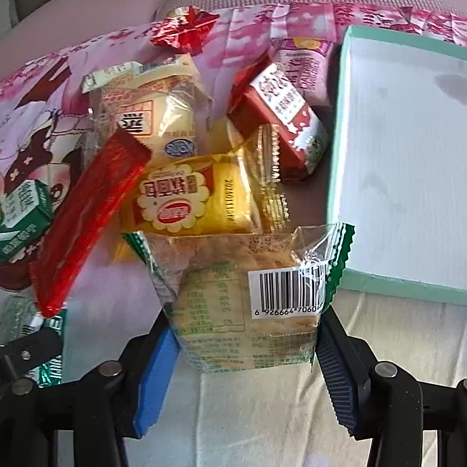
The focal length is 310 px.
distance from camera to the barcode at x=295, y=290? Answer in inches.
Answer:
Maybe 3.7 inches.
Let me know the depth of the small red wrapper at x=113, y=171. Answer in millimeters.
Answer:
Around 159 millimeters.
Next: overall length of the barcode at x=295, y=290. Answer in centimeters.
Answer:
Maybe 2.4 centimeters.
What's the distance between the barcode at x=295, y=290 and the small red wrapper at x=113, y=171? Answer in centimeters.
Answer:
Around 12.0 centimeters.
